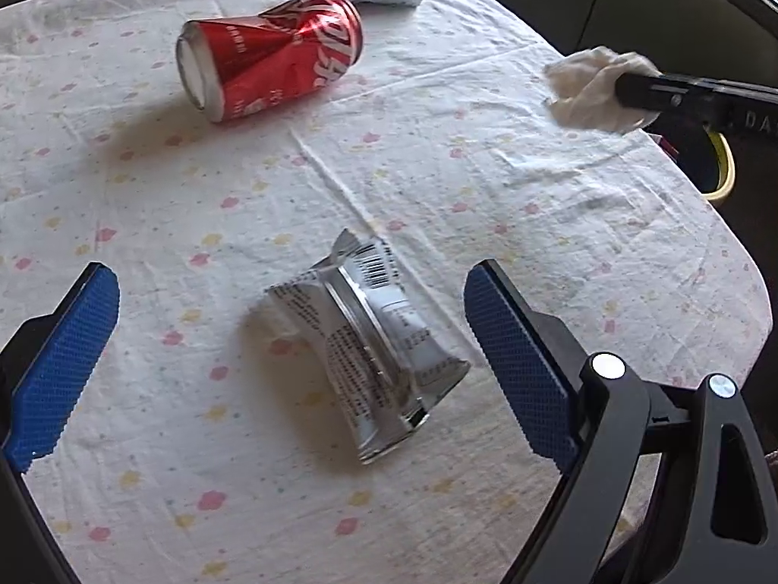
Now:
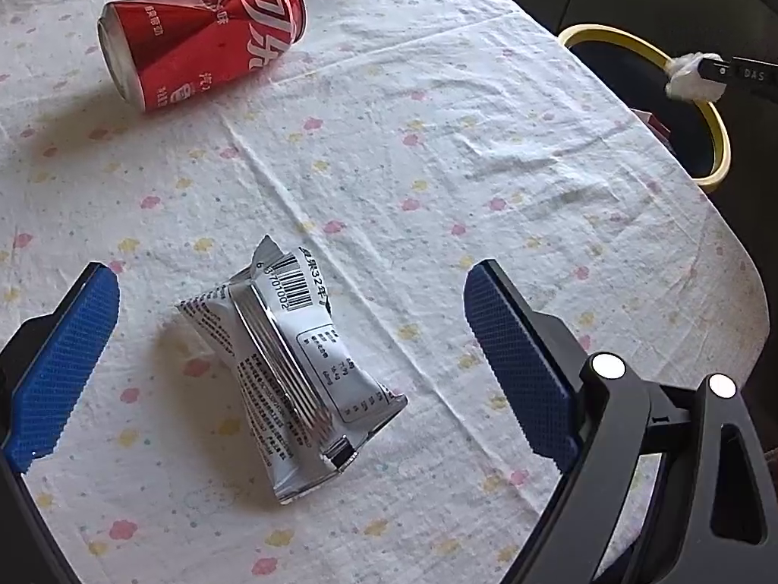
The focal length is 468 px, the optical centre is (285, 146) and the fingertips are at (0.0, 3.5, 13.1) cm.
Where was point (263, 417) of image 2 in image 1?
[352, 381]
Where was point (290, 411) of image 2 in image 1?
[375, 374]
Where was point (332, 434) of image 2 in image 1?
[409, 396]
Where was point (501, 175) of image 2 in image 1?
[534, 184]
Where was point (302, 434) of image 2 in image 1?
[384, 396]
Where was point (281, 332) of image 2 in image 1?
[369, 305]
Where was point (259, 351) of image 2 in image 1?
[349, 322]
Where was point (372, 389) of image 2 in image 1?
[444, 355]
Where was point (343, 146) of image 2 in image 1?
[399, 157]
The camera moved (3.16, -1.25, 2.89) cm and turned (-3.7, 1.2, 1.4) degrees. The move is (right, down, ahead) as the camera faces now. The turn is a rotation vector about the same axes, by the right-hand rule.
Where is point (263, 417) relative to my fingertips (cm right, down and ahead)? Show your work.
Same point in image 1: (352, 381)
Lens distortion: too large to triangulate
Depth by eye ≈ 13.9 cm
Right of the camera ≈ -0.7 cm
Down from the camera ≈ 9.2 cm
From the fingertips = (right, down, depth) - fingertips = (-0.7, 9.2, 13.9) - (0.0, 3.5, 13.1) = (-0.7, 5.7, 0.8) cm
Is that point where the fingertips would close? no
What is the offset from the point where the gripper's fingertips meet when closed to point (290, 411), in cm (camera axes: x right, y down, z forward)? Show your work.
Same point in image 1: (375, 374)
Lens distortion: too large to triangulate
Depth by eye ≈ 13.9 cm
Right of the camera ≈ 0.2 cm
Down from the camera ≈ 8.9 cm
From the fingertips = (right, down, depth) - fingertips = (0.2, 8.9, 13.9) - (0.0, 3.5, 13.1) = (0.2, 5.4, 0.8) cm
Is that point where the fingertips would close? no
